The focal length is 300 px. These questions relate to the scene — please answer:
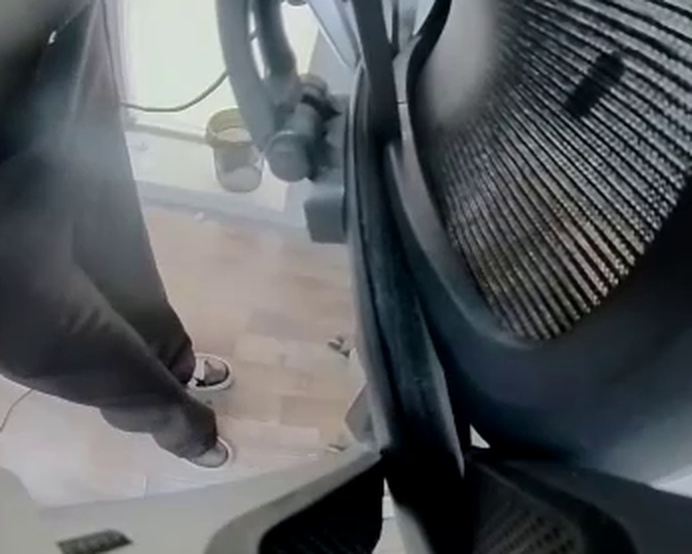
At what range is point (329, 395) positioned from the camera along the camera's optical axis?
3.425 feet

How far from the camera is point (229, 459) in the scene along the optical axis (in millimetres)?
834

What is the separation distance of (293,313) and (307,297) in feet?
0.325

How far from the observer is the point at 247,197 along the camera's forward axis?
54.31 inches

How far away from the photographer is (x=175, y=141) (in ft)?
4.209

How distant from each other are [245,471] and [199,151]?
1.279 m

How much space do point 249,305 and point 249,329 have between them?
9.9 cm

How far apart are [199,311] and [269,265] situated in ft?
1.106

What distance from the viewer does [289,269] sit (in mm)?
1299

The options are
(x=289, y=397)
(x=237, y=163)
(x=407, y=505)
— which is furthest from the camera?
(x=237, y=163)

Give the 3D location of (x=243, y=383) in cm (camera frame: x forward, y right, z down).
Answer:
(97.4, -35.0, 34.1)

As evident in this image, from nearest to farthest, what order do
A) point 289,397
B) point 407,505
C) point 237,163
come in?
point 407,505
point 289,397
point 237,163

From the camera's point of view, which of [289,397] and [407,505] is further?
[289,397]

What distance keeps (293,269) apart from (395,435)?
1.240 meters

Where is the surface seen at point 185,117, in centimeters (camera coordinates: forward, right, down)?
(126.7, -74.1, -70.8)

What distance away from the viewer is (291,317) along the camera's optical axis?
117.4 cm

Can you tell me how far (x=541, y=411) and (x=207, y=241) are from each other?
1.337 m

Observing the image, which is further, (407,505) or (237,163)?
(237,163)

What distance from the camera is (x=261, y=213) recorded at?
1.400 meters

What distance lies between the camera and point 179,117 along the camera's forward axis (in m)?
1.255

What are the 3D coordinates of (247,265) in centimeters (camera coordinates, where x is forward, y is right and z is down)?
(124.5, -40.2, -5.1)

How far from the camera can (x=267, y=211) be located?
1.407 meters
